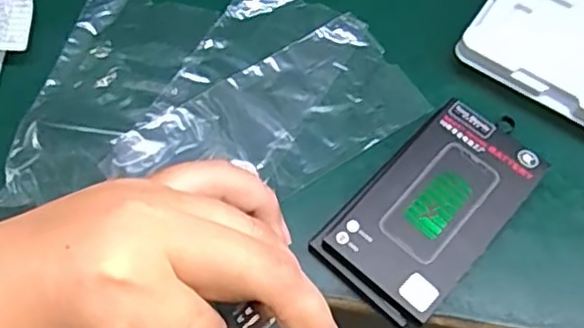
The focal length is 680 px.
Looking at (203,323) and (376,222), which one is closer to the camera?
(203,323)

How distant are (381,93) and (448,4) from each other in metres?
0.084

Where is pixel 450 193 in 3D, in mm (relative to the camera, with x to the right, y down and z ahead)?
(98, 18, 421)

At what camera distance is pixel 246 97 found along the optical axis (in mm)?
485

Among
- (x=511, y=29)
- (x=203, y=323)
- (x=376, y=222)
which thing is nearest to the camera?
(x=203, y=323)

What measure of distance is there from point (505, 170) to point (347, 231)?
0.109m

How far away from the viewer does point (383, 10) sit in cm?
51.3

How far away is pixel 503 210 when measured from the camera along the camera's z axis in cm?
41.9

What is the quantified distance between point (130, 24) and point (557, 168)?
325 millimetres

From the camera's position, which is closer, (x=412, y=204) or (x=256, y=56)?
(x=412, y=204)

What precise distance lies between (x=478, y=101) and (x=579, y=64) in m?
0.074

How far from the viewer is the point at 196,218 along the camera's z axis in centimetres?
20.4

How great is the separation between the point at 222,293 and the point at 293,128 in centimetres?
28.4

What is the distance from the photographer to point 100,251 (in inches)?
7.18

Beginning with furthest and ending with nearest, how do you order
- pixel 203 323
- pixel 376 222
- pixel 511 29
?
1. pixel 511 29
2. pixel 376 222
3. pixel 203 323

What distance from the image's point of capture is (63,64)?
0.499 m

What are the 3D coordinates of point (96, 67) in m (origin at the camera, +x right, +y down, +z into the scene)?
(-0.144, -0.071, 0.499)

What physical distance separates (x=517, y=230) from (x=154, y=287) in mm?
316

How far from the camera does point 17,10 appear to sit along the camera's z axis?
1.631 ft

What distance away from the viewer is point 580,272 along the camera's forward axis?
42.9cm

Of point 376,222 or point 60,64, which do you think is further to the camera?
point 60,64

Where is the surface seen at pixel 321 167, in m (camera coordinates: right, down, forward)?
(0.020, 0.002, 0.462)

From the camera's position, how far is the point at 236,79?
1.598 ft
